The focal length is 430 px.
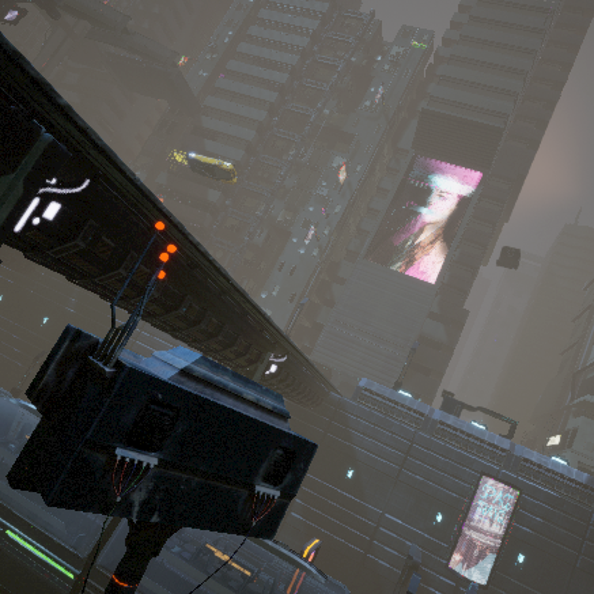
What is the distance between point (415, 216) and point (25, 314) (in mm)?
53185

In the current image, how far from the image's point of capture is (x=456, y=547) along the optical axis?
25.8 meters

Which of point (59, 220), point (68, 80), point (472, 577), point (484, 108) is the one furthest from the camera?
point (68, 80)

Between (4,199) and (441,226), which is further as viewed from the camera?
(441,226)

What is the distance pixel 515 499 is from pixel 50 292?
41565 millimetres

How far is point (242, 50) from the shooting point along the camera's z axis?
61244mm

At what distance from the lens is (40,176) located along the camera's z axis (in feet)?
28.2

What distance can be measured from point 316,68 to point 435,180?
76.2 feet

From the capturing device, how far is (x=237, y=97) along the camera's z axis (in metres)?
58.9

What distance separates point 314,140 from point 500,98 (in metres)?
21.9

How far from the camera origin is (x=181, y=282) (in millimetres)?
12434

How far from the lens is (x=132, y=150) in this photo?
243 ft

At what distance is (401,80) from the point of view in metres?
57.1

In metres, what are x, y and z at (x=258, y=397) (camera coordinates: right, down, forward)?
(-0.41, 1.13, 4.83)

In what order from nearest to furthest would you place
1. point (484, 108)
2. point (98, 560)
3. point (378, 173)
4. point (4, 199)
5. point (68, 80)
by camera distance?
point (4, 199), point (98, 560), point (484, 108), point (378, 173), point (68, 80)

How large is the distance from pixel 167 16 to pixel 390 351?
6182cm

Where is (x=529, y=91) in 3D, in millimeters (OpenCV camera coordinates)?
(28924, -25219, 53783)

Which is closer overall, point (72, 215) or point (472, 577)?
point (72, 215)

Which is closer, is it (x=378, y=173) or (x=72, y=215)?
(x=72, y=215)

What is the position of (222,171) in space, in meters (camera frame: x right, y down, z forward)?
(-5.88, -10.02, 37.38)

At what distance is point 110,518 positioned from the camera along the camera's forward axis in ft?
49.2

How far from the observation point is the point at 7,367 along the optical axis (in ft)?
131

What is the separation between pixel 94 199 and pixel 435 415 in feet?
90.6
